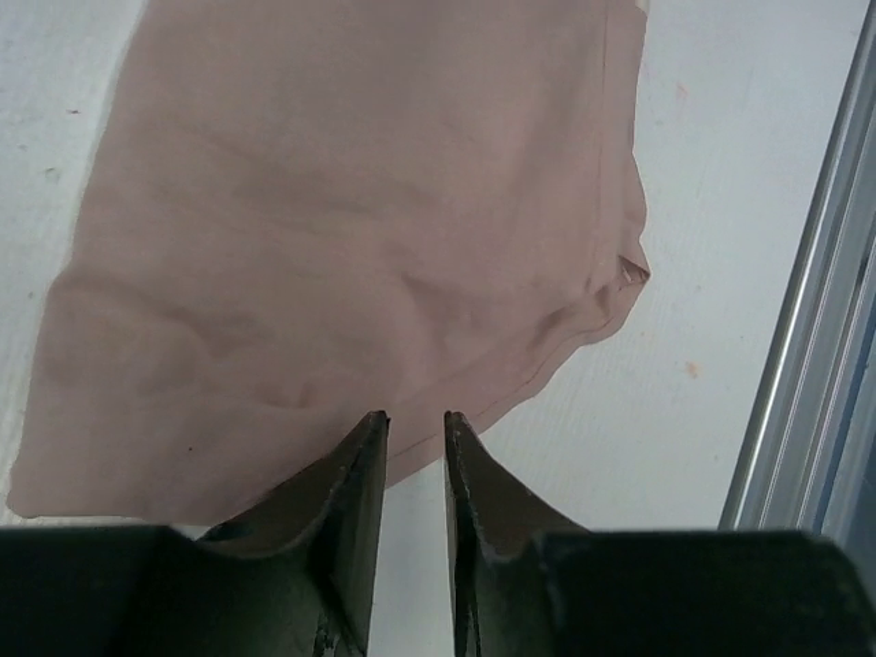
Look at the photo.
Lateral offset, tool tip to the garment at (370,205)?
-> left 16 mm
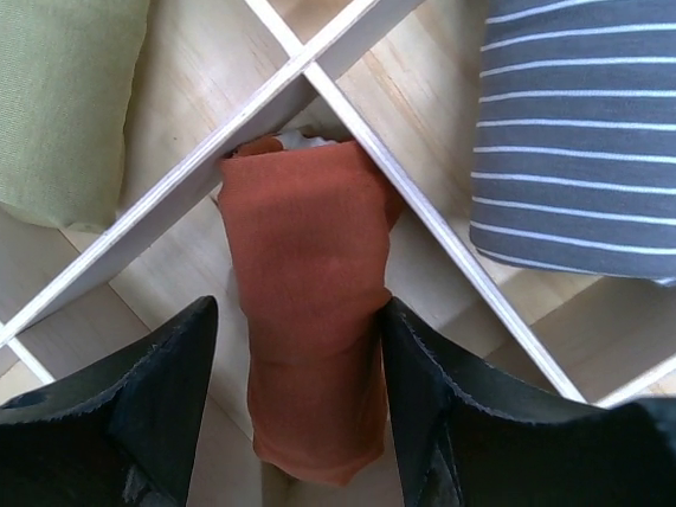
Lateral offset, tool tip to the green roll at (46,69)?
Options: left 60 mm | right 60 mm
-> left 60 mm
